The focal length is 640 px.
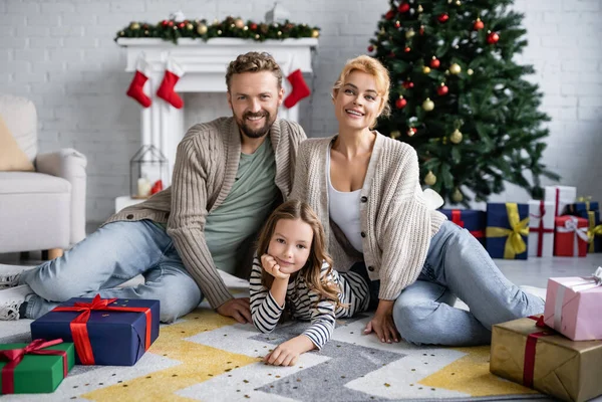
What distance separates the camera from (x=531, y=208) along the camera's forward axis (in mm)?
3465

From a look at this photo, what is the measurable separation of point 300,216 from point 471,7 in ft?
7.05

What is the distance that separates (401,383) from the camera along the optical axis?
5.06ft

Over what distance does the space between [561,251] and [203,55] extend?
8.19 ft

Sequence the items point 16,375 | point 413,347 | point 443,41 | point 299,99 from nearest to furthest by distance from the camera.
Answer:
point 16,375 < point 413,347 < point 443,41 < point 299,99

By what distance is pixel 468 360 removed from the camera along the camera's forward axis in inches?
68.0

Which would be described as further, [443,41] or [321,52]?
[321,52]

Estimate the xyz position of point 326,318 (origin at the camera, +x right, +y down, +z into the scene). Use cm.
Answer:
(7, 34, 187)

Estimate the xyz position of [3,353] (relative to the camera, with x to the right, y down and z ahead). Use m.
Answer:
(-0.68, 0.34, 1.45)

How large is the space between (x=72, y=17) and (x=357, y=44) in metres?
2.04

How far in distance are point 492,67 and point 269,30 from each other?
1.45 metres

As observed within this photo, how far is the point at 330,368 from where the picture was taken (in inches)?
64.3

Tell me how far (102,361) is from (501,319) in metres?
1.08

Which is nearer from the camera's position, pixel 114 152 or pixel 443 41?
pixel 443 41

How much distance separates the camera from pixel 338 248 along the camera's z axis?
2062 millimetres

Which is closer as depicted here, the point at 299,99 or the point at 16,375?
the point at 16,375

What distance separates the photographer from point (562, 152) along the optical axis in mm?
4398

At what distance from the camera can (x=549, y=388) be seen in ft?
4.82

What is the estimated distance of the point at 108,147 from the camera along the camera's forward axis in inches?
184

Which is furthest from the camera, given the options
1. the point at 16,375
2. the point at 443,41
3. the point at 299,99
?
the point at 299,99

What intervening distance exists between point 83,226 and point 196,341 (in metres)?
1.74

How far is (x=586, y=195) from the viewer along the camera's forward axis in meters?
4.39

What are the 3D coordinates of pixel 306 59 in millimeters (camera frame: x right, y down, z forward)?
(36, -919, 4172)
